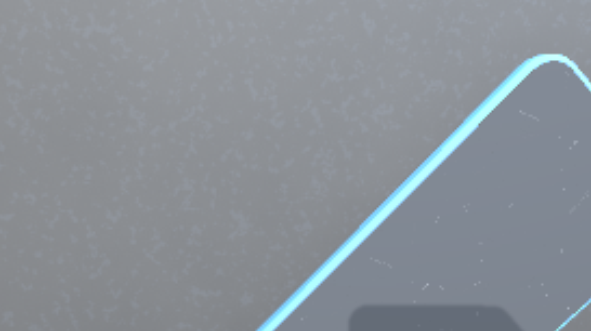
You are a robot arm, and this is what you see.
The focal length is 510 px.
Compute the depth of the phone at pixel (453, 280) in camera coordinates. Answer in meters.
0.16 meters
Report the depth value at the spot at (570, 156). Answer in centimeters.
15 centimeters
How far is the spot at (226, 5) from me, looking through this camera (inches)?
6 inches
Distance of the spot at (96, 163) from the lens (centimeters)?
16 centimeters
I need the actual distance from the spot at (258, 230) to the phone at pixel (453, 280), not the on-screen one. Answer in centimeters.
7 centimeters
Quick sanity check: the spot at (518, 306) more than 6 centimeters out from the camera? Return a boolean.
True
